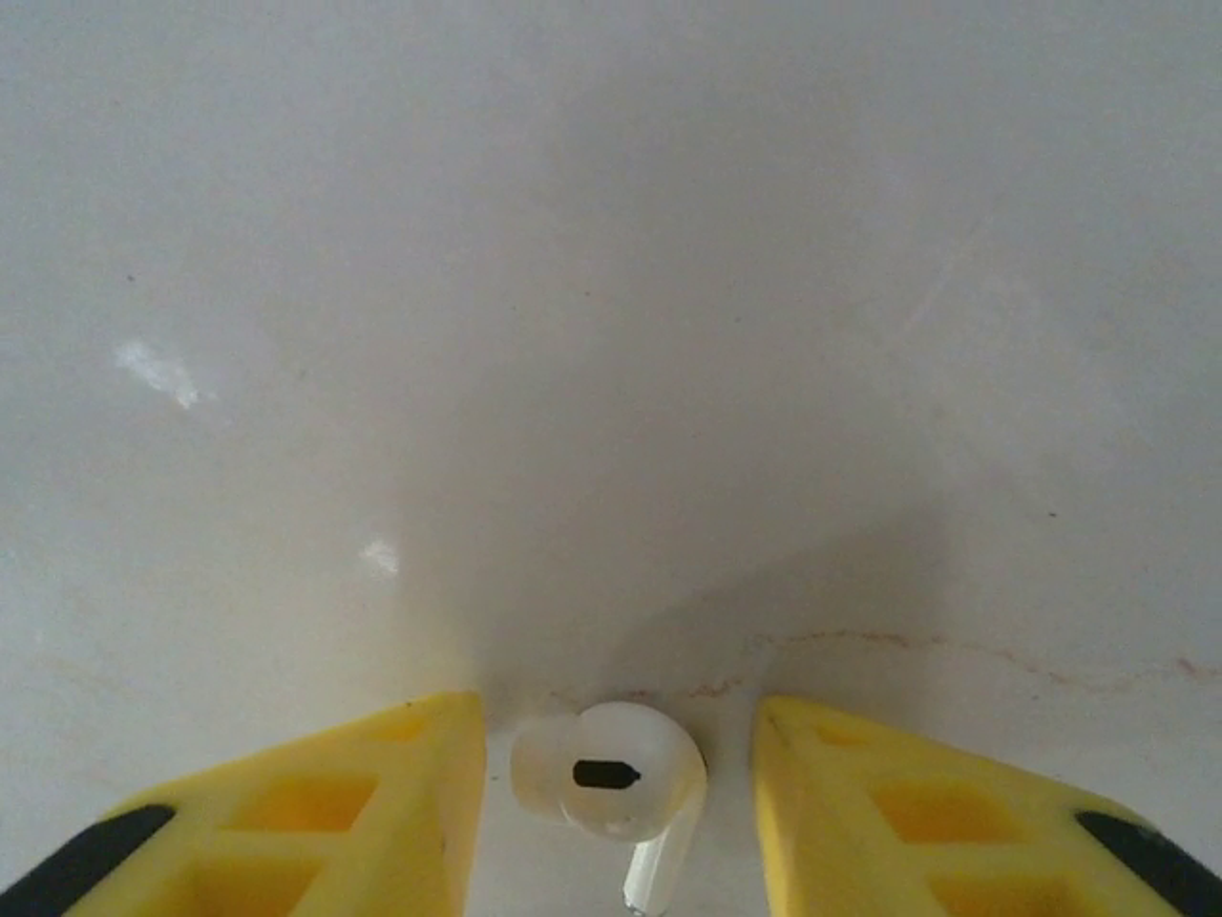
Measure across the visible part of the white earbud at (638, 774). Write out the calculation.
Real size ≈ 1.5 cm
Endpoints: (587, 828), (681, 730)
Apparent size = sqrt((681 - 587)^2 + (828 - 730)^2) = 136 px
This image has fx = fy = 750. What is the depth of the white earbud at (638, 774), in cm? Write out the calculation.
Depth = focal length * real size / apparent size = 750 * 1.5 / 136 = 8.3 cm
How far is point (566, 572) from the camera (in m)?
0.087
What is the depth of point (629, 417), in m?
0.080
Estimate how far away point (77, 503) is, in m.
0.092
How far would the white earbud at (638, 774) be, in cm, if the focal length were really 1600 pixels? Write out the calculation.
Depth = focal length * real size / apparent size = 1600 * 1.5 / 136 = 17.6 cm
